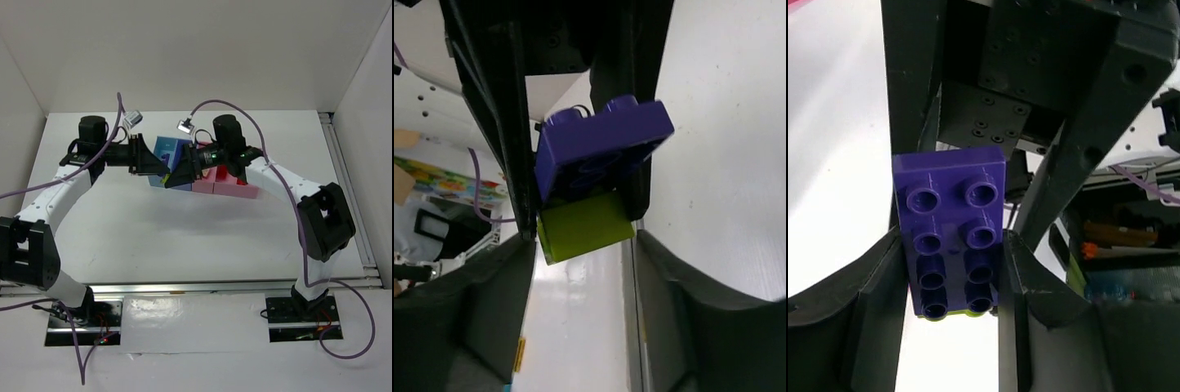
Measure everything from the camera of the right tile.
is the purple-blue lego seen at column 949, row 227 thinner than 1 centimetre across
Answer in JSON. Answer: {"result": false}
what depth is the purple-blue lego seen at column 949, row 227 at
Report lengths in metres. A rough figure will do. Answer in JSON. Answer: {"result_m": 0.12}
